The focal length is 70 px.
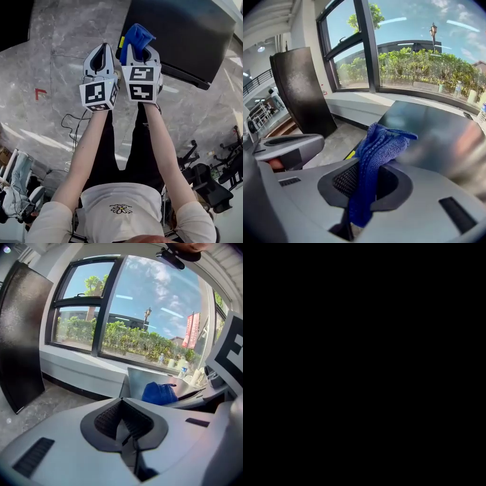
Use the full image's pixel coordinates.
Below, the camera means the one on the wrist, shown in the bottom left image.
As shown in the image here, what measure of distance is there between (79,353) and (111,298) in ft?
2.50

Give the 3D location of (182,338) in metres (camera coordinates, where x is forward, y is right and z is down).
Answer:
(0.821, 0.892, -0.381)

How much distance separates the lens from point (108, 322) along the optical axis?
0.81 m

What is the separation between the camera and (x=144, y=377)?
34.7 centimetres

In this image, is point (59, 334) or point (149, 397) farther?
point (59, 334)

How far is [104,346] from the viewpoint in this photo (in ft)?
2.96

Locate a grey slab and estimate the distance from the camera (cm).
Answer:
[143,377], 33.5 cm

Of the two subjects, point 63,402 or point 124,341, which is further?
point 124,341

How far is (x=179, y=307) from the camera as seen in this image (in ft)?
2.25

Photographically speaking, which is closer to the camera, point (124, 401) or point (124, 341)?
point (124, 401)

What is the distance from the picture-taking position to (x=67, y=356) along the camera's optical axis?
627 mm

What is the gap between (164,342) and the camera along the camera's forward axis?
0.86 metres

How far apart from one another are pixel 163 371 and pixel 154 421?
96.9 centimetres

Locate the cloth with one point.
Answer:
(158,393)

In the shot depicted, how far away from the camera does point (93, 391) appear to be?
661 millimetres

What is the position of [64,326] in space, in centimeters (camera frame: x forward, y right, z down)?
(84.6, -87.0, -58.0)

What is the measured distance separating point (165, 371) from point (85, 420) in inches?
40.08

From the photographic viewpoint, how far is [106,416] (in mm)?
71

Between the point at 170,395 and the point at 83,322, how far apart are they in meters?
1.13
